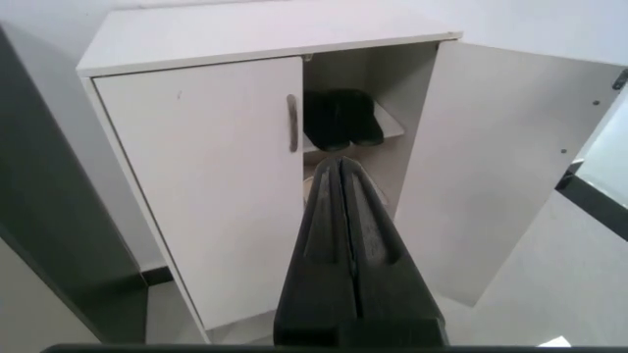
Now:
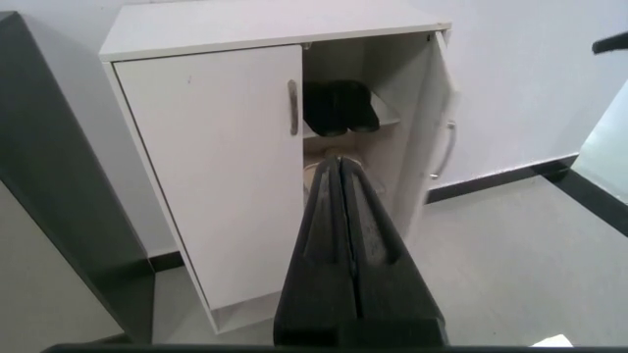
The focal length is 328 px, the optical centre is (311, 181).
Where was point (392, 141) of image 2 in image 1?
[395, 153]
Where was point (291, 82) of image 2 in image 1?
[291, 97]
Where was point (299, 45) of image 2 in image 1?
[300, 57]
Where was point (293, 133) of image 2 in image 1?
[293, 150]
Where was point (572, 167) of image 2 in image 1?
[577, 173]
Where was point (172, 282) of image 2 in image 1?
[166, 297]
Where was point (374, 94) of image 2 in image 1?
[378, 105]
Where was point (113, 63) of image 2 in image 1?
[93, 78]
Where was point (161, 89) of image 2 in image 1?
[148, 105]
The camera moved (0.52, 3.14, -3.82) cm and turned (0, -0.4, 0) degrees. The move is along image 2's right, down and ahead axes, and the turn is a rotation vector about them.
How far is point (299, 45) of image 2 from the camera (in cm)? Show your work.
In image 1: (300, 57)
Lens distortion: small
Without the rotation = (300, 57) rotated by (0, 0.4, 0) degrees = (302, 57)
Shift in y = 57 - 45 = 12 px
Pixels from centre = 57 - 181 = -124 px
Depth = (focal length · move down - pixels from centre · move ahead) / shift = (328 · 3.14 - (-124) · (-3.82)) / 12 = (1029.92 - 473.68) / 12 = 556.24 / 12 = 46.4 cm
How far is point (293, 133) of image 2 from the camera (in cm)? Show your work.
In image 1: (293, 150)
Lens distortion: small
Without the rotation = (293, 150) rotated by (0, 0.4, 0) degrees = (295, 150)
Shift in y = 150 - 133 = 17 px
Pixels from centre = 150 - 181 = -31 px
Depth = (focal length · move down - pixels from centre · move ahead) / shift = (328 · 3.14 - (-31) · (-3.82)) / 17 = (1029.92 - 118.42) / 17 = 911.5 / 17 = 53.6 cm
